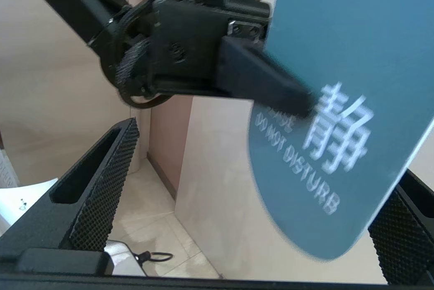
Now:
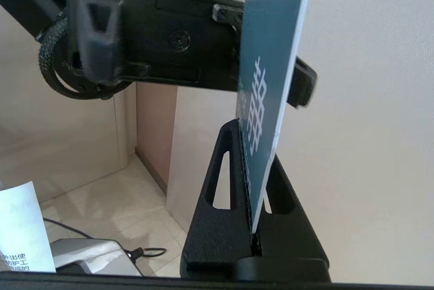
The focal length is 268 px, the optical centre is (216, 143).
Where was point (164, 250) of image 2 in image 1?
[171, 255]
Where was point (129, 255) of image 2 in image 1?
[136, 258]
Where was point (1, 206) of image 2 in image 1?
[28, 200]
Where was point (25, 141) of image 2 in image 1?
[44, 140]
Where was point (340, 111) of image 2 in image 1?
hidden
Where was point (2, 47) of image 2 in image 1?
[30, 50]
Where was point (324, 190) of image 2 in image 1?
hidden
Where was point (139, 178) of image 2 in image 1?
[149, 182]
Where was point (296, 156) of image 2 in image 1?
hidden
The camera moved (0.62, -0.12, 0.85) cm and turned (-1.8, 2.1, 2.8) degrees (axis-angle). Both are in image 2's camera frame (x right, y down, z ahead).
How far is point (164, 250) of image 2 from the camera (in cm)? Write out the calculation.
Match in image 1: (171, 255)
Lens distortion: small
Corrected for the turn = (171, 255) rotated by (1.8, -2.1, -2.8) degrees = (167, 248)
Disparity in x = 167 − 164 = 3 px, too small to triangulate
Depth by eye ≈ 90.3 cm
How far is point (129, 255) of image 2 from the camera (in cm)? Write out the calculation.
Match in image 1: (136, 258)
Lens distortion: small
Corrected for the turn = (136, 258) rotated by (1.8, -2.1, -2.8) degrees = (132, 253)
Disparity in x = 132 − 129 = 3 px, too small to triangulate
Depth by eye ≈ 69.3 cm
